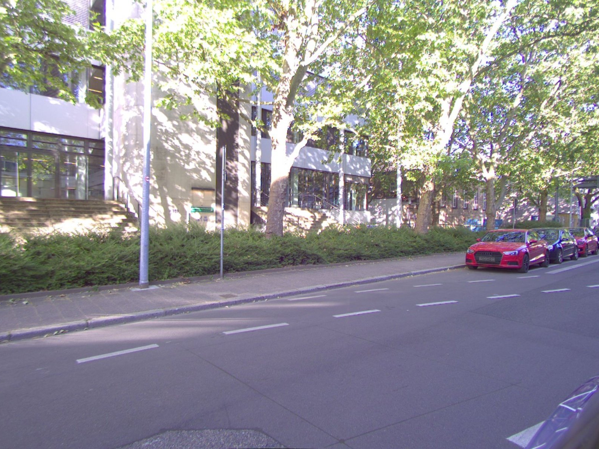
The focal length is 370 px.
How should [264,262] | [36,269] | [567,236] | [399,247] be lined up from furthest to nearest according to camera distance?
[567,236] → [399,247] → [264,262] → [36,269]

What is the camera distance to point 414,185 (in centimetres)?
4675

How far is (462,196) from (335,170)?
99.8ft

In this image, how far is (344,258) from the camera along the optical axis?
12751 mm

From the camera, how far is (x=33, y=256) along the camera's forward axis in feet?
25.0

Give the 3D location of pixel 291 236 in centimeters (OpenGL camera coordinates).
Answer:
(-27, -35, -1154)

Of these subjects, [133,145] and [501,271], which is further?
[133,145]

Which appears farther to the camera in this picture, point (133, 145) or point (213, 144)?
point (213, 144)

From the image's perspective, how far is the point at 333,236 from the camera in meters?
14.2

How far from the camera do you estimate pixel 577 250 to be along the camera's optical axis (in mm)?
17476

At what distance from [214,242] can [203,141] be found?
922 centimetres

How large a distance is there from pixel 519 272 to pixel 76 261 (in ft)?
40.3

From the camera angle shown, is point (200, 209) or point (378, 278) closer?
point (378, 278)

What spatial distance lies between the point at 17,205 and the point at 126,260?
25.9 feet

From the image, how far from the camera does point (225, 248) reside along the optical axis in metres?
10.1

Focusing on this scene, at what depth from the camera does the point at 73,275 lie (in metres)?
7.06

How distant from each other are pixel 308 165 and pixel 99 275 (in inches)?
918

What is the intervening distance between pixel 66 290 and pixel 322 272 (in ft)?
20.7

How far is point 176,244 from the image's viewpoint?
360 inches

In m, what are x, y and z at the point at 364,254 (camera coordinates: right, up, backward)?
(2.29, -1.02, -13.56)

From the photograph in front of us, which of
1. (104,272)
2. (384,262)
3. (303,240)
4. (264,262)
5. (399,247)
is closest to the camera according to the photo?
(104,272)

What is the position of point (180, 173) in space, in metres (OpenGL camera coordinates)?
(-5.57, 2.31, -16.96)

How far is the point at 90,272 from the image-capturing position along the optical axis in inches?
292
